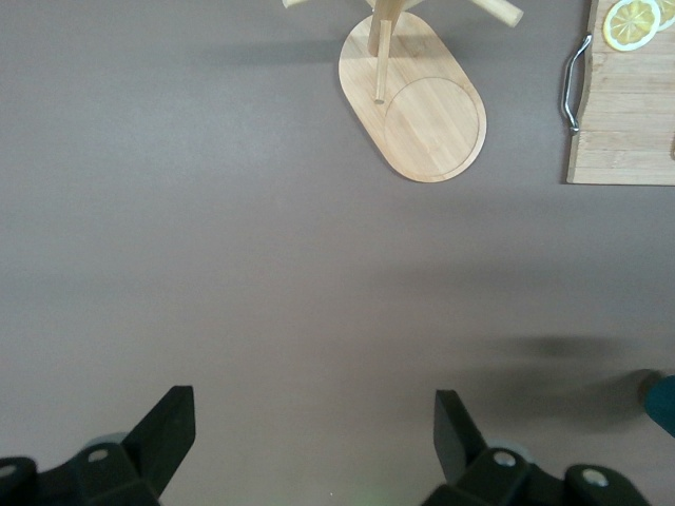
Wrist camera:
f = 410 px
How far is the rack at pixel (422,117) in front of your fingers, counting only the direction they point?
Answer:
14.5 in forward.
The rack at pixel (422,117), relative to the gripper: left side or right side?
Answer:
Right.
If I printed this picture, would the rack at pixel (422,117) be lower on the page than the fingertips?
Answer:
No.
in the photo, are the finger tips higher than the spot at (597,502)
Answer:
Yes.
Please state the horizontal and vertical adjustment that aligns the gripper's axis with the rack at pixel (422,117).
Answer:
4.4 in right, 8.1 in up.
